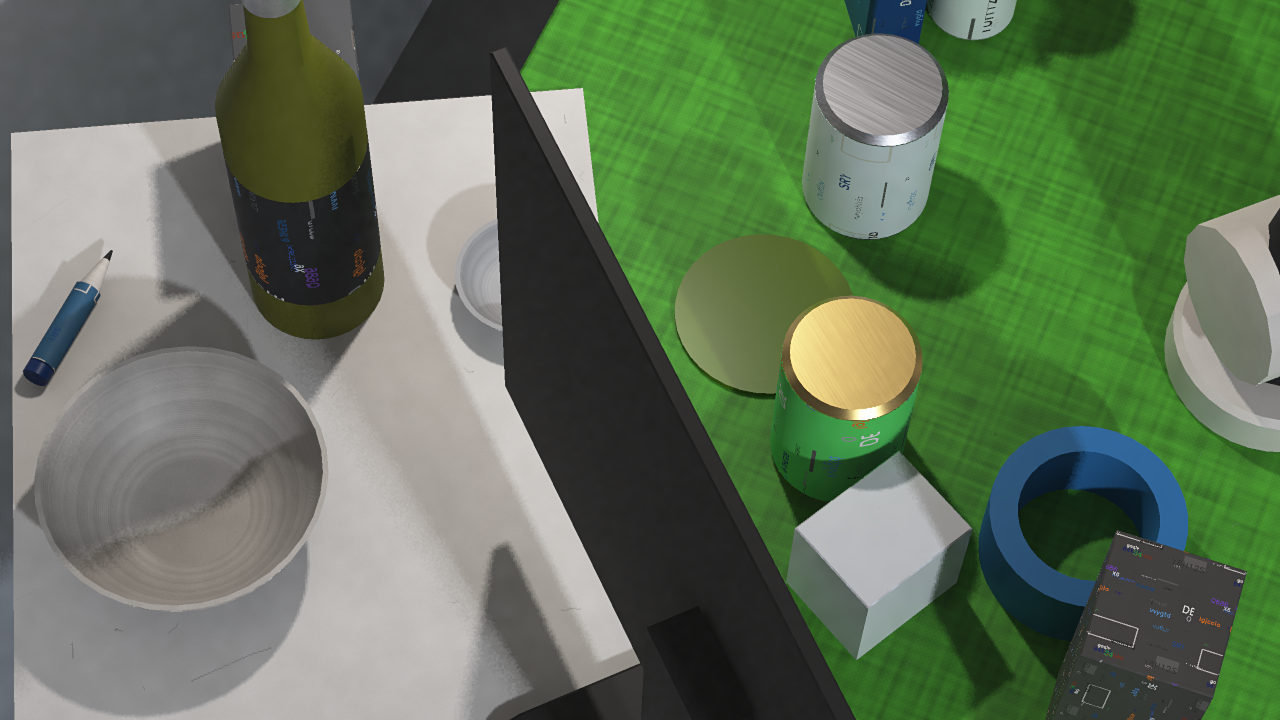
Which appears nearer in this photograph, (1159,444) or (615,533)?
(615,533)

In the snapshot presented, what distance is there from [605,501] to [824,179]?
0.329 meters

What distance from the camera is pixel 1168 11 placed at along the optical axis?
1732 millimetres

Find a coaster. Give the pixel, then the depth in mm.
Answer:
(750, 306), 1626 mm

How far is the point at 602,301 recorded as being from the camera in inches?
47.22

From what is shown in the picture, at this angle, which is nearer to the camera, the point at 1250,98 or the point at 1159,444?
the point at 1159,444

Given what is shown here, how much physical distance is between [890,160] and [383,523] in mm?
343

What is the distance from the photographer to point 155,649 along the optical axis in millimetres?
1523

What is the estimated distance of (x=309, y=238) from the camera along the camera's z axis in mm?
1513

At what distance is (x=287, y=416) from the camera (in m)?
1.552

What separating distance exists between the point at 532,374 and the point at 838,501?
0.188 metres

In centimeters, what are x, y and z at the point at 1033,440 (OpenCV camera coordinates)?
(21.3, 4.3, 154.1)

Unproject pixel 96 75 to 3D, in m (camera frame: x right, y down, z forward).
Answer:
(-0.387, -0.203, 2.031)

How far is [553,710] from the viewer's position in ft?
4.925

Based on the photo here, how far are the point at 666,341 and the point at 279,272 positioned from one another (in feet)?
0.739

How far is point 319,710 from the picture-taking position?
1509 mm

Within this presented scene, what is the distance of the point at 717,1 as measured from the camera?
172.9cm
